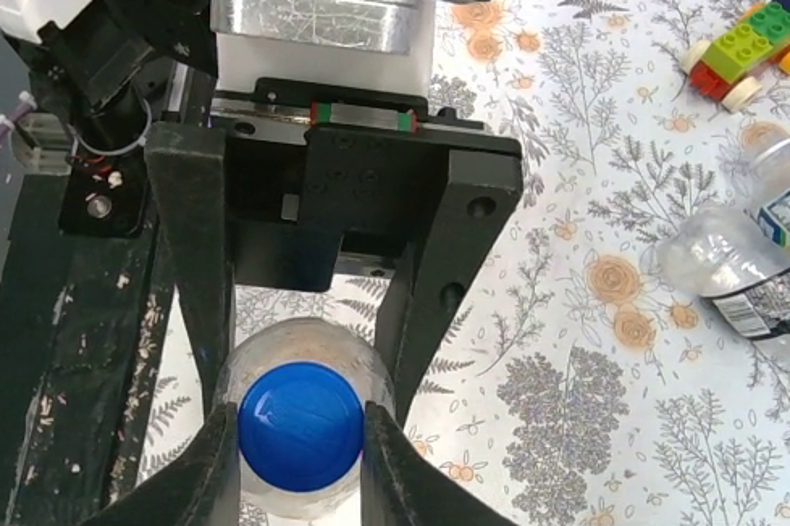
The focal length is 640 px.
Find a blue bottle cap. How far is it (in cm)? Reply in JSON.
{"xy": [302, 410], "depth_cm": 14.3}
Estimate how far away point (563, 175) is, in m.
0.510
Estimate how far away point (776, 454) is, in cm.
42.8
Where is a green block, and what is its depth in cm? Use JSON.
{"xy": [740, 49], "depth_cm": 47.9}
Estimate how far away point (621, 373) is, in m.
0.453
